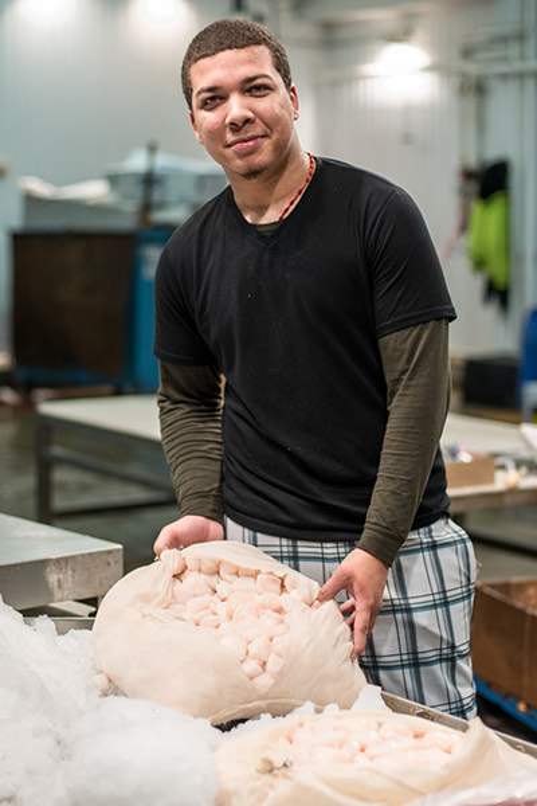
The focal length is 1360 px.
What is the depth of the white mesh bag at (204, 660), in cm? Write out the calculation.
Opposite edges: (91, 632), (349, 632)
Actual size ≈ 31.8 cm
Apparent size = 349 - 91 = 258 px
Depth = focal length · actual size / apparent size = 1360 · 31.8 / 258 = 167.6 cm
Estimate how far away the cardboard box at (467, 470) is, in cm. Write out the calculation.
Opposite edges: (446, 474), (494, 469)
Actual size ≈ 15.5 cm
Apparent size = √((494 - 446)² + (474 - 469)²) = 48 px
Depth = focal length · actual size / apparent size = 1360 · 15.5 / 48 = 439.2 cm
